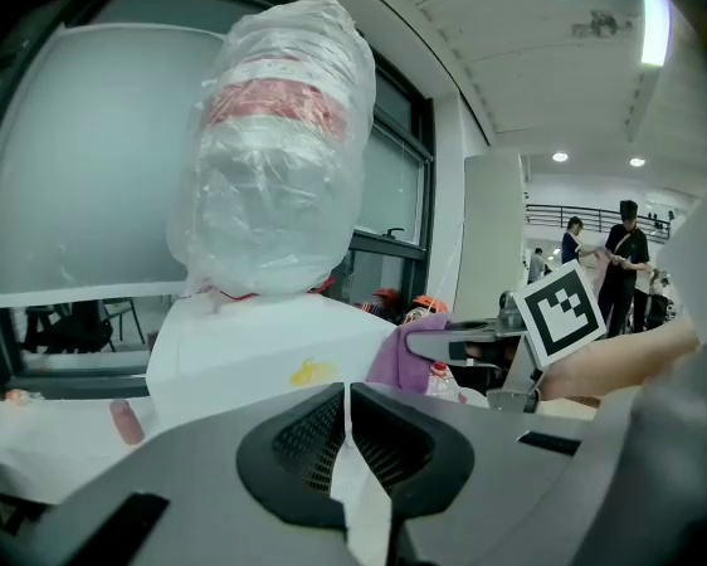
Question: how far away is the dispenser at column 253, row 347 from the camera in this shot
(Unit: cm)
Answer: 14.4 centimetres

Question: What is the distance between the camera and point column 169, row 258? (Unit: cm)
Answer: 41.2 centimetres

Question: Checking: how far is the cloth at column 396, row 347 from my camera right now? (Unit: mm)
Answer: 233 millimetres

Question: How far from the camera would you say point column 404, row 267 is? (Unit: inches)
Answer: 61.9 inches

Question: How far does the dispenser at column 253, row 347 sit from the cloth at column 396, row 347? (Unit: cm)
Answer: 16.9 centimetres

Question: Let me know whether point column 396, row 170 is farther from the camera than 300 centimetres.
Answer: Nope

